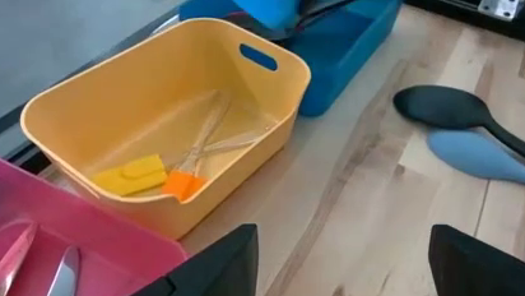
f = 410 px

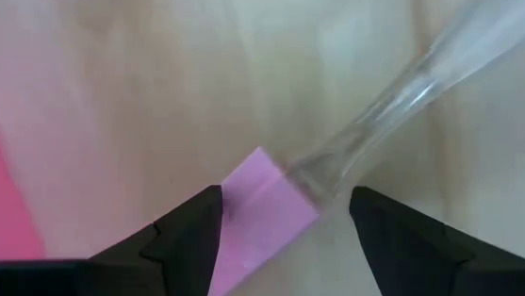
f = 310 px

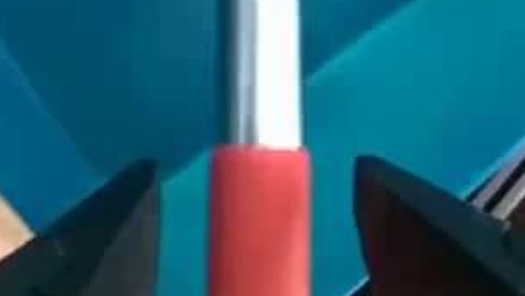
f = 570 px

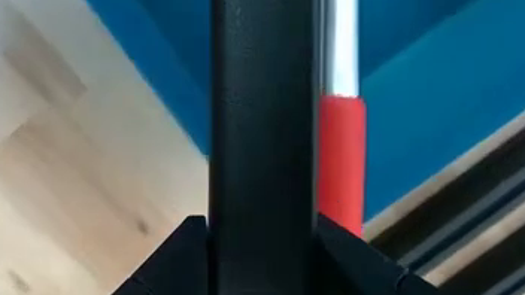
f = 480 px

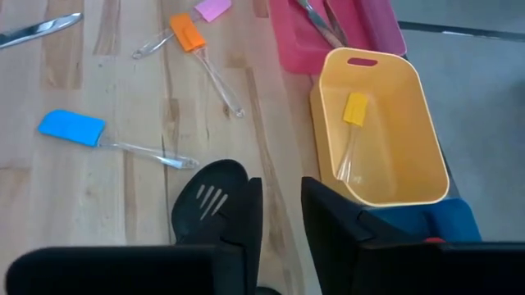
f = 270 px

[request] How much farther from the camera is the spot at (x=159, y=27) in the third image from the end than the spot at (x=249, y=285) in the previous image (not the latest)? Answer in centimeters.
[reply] 7.0
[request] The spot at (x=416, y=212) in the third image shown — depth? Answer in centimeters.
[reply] 8.5
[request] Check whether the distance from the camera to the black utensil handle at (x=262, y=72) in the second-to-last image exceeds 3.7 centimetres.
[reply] Yes.
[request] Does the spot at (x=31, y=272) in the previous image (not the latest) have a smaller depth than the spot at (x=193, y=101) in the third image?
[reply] No.
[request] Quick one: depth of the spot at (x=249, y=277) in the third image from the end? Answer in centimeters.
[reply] 9.7
